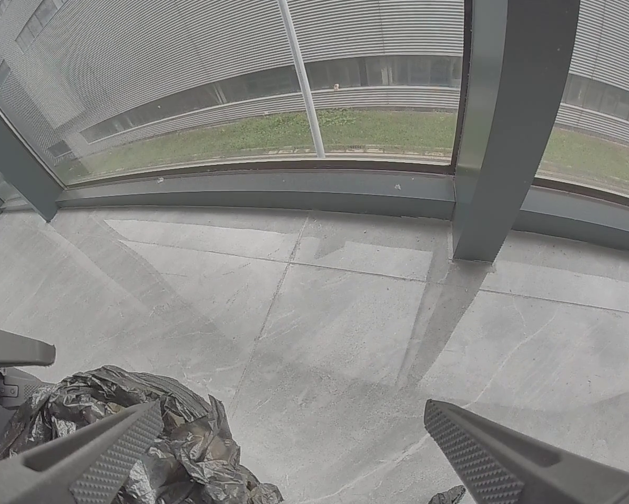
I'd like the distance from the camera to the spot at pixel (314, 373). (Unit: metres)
0.325 metres from the camera.
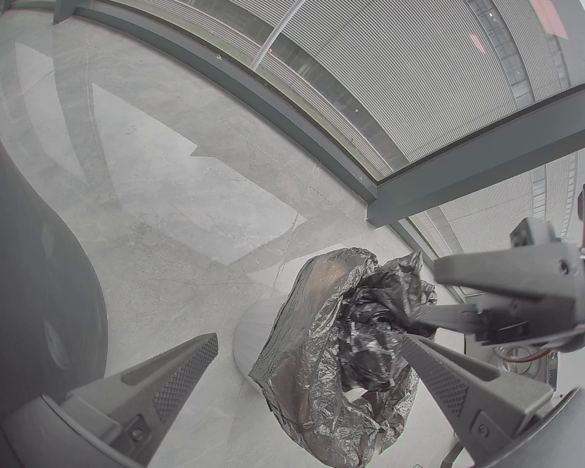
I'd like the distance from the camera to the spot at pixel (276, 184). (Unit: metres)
0.449 metres from the camera.
